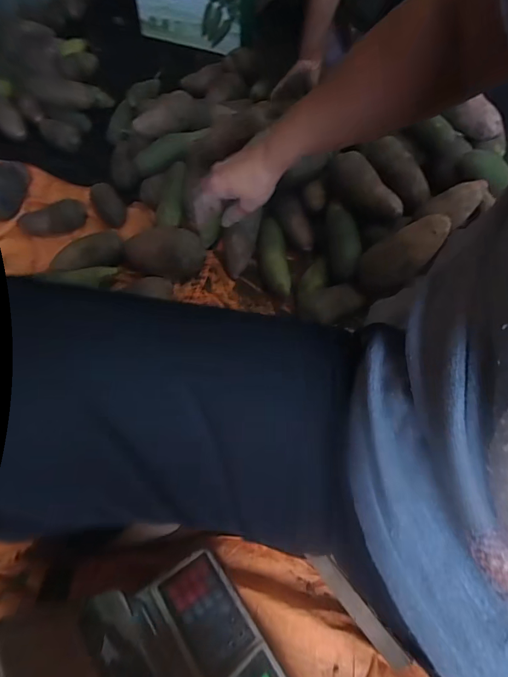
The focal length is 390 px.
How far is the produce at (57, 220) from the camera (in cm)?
83.5
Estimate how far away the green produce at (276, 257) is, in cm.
79.1
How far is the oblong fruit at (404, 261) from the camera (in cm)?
67.7
